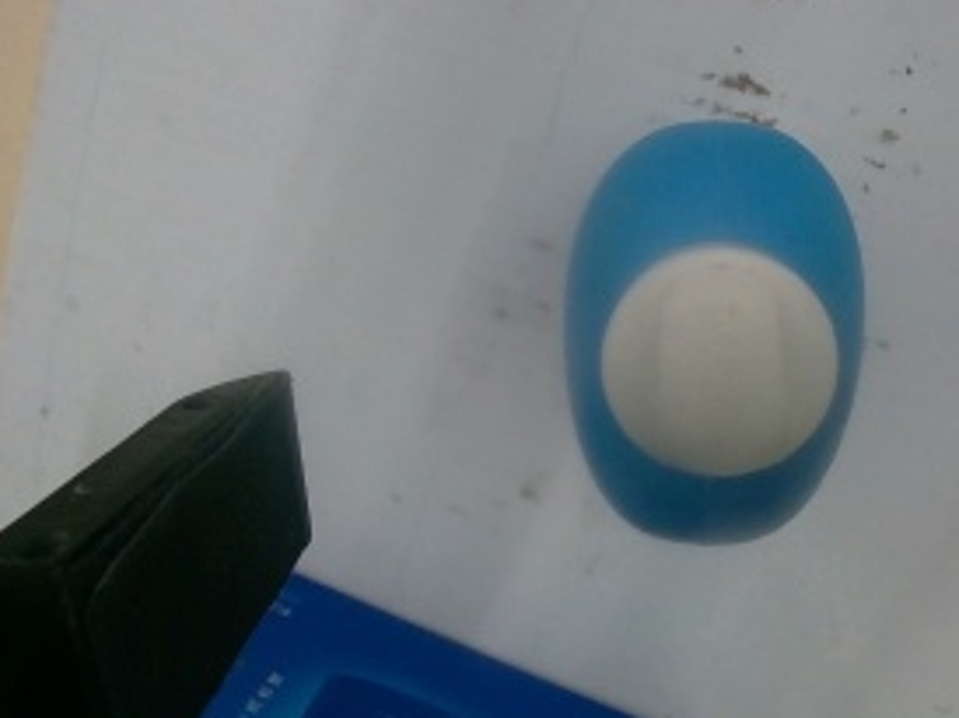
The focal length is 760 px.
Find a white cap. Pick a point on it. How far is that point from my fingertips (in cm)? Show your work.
Where the fingertips would meet: at (649, 397), depth ≈ 11.4 cm
White cap: at (722, 362), depth ≈ 9.7 cm
Forward = object depth − fingertip depth = 9.7 − 11.4 = -1.7 cm
Right of the fingertips ≈ 0.8 cm
Down from the fingertips ≈ -0.6 cm
Distance = √(forward² + right² + down²) = √((-1.7)² + 0.8² + (-0.6)²) = 2.0 cm
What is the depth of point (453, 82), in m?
0.287
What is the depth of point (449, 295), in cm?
30.4
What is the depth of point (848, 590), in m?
0.311
